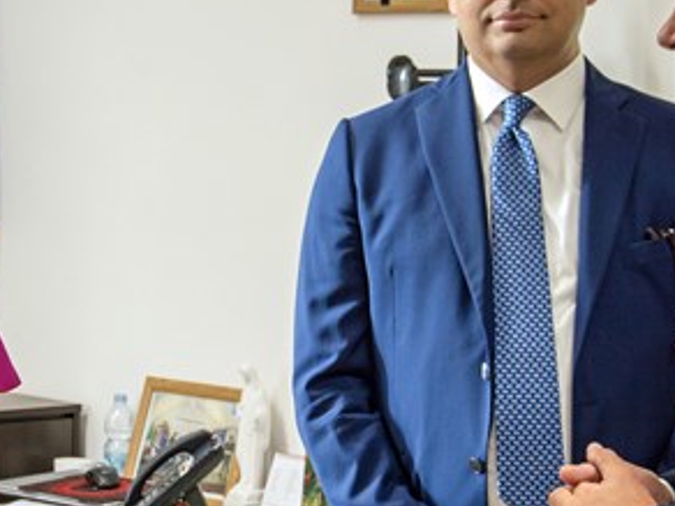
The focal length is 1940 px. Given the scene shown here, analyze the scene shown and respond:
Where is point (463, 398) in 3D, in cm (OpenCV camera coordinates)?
(15, 18, 238)

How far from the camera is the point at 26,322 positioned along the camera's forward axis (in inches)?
200

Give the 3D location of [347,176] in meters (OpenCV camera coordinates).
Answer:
(0.01, -0.10, 2.55)

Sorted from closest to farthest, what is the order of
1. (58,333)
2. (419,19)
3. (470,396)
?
(470,396), (419,19), (58,333)

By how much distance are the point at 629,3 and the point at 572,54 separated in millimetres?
1351

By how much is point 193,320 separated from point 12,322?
67cm

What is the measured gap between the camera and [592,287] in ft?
7.89

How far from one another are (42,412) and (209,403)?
510mm

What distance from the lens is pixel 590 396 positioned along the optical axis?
7.80ft

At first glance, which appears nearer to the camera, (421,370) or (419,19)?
(421,370)

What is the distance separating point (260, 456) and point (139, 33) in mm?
1104

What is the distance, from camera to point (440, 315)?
7.93ft

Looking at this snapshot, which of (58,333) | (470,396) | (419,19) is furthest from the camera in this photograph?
(58,333)

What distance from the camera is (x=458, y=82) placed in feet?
8.42

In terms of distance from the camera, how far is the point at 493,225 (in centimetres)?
246

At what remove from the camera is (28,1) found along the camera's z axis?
16.4 ft

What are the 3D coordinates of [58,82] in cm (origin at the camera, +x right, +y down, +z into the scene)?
(-71, -44, 496)

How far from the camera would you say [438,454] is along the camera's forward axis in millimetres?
2396

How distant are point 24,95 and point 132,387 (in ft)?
2.73

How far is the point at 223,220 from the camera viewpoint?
462cm

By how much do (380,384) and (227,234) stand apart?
214cm

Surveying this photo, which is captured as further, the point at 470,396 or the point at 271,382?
the point at 271,382
